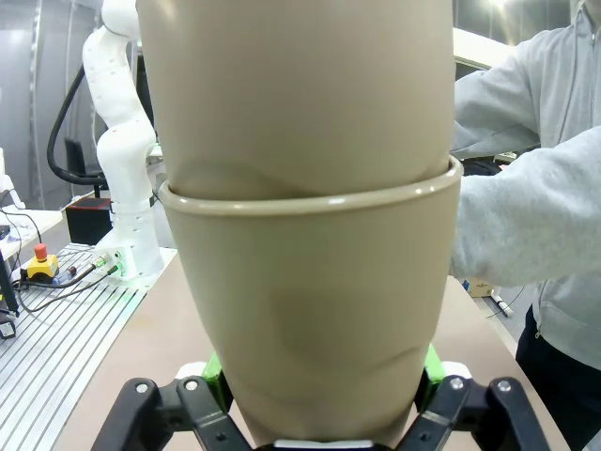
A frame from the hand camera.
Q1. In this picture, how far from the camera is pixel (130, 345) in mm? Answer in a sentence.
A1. From the viewpoint of this photo, pixel (130, 345) is 416 mm away.

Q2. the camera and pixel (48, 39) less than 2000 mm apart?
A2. No.

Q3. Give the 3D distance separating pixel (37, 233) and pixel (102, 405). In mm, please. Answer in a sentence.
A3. Measured point to point, pixel (37, 233) and pixel (102, 405) are 784 mm apart.

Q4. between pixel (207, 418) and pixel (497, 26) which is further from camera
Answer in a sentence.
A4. Of pixel (207, 418) and pixel (497, 26), the more distant from the viewpoint is pixel (497, 26).

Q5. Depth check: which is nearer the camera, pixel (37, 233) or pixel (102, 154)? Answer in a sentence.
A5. For pixel (37, 233) versus pixel (102, 154), closer to the camera is pixel (102, 154).

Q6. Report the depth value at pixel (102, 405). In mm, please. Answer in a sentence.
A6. The range from the camera to pixel (102, 405) is 311 mm.

